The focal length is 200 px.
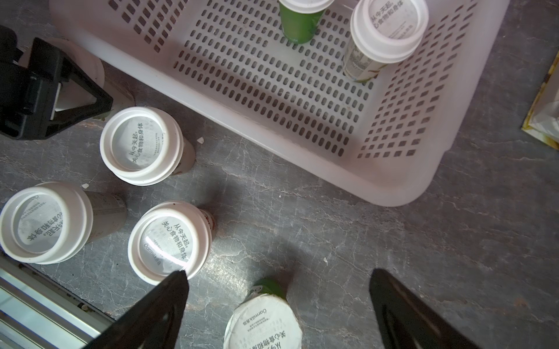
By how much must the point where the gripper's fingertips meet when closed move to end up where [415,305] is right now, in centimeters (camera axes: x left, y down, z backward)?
(-4.7, -0.7, 2.8)

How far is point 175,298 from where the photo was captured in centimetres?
8.9

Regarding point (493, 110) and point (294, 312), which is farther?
point (493, 110)

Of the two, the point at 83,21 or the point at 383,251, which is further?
the point at 383,251

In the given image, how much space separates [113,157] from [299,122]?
205 mm

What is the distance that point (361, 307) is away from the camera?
246 millimetres

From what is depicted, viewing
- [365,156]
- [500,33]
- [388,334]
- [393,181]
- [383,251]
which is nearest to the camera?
[388,334]

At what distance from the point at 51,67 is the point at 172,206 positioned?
12.8cm

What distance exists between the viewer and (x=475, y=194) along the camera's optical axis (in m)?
0.26

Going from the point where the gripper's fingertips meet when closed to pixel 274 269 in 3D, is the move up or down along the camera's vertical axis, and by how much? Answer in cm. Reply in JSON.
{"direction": "down", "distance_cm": 6.6}

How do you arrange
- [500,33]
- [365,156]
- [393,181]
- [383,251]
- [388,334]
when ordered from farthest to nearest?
[500,33]
[383,251]
[365,156]
[393,181]
[388,334]

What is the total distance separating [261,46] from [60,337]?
1.403 ft

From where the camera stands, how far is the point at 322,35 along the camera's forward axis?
10.76 inches

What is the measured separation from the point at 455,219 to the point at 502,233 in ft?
0.20

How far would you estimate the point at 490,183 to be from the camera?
0.855 feet

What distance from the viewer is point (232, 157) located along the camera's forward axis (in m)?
0.26

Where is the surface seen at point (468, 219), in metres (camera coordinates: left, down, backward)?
(-0.253, 0.060, -0.257)

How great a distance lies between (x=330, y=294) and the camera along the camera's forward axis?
9.74 inches

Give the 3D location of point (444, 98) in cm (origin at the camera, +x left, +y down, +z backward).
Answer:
(-14.3, -5.8, -16.6)

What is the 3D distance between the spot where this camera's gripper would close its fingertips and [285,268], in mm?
168

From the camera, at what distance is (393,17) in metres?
0.20

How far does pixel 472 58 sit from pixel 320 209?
0.20 m

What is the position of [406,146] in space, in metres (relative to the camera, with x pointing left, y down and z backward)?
(-0.120, -0.021, -0.180)

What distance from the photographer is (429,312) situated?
64 mm

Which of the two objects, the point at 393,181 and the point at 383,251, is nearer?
the point at 393,181

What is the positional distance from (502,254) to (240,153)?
36.2 cm

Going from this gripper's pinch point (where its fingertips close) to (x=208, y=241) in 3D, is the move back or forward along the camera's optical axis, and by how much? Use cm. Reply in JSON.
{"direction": "forward", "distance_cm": 8.9}
